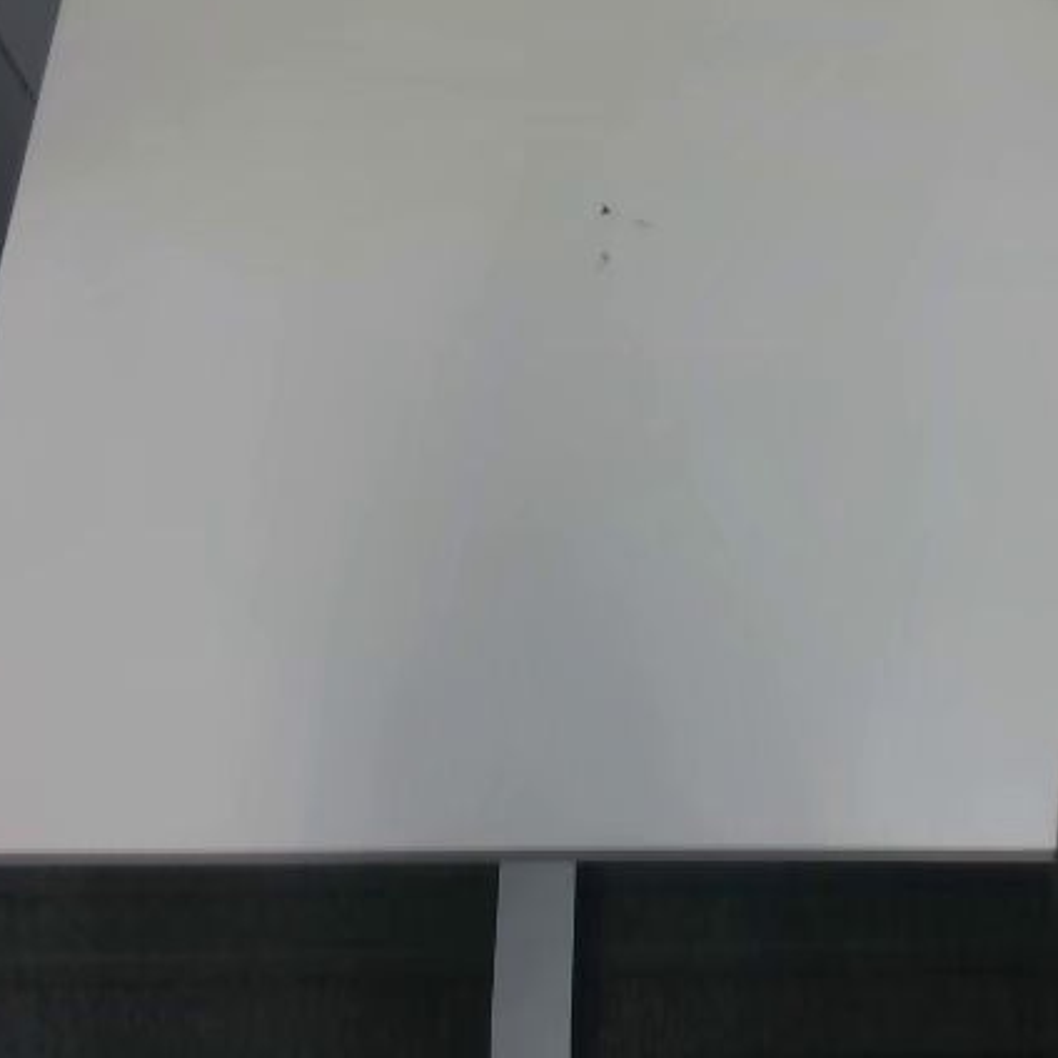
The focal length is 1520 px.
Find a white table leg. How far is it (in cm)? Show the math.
Pixel: (530, 1009)
Edge pixels: (496, 958), (573, 960)
Size in pixels = √((573 - 496)² + (960 - 958)²) = 77 px
True size ≈ 6.9 cm
Depth = focal length · true size / size in pixels = 1520 · 6.9 / 77 = 136.2 cm
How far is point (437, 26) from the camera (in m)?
0.611
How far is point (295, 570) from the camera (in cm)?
50.8
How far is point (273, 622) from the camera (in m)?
0.500
